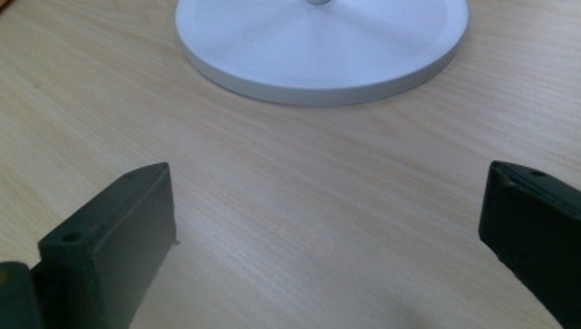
the spot at pixel x=198, y=193 camera distance (m): 0.17
camera-nearest of the spot at pixel x=52, y=26 and the spot at pixel x=578, y=238: spot at pixel x=578, y=238
the spot at pixel x=536, y=267 or the spot at pixel x=188, y=252 in front: spot at pixel x=536, y=267
